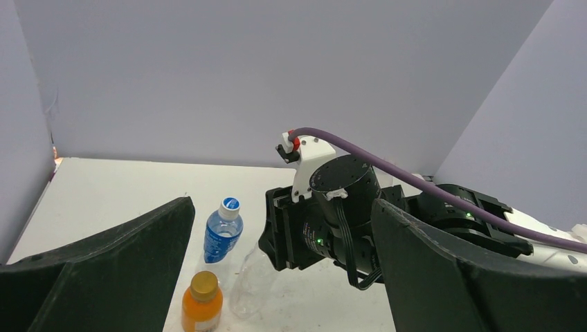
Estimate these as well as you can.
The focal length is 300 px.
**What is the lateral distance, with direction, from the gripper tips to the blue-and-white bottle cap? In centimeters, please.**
9.0 to the left

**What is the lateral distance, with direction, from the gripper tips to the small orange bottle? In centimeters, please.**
12.5 to the left

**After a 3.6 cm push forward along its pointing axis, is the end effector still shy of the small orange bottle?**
yes

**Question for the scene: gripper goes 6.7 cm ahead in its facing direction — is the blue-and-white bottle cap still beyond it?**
yes

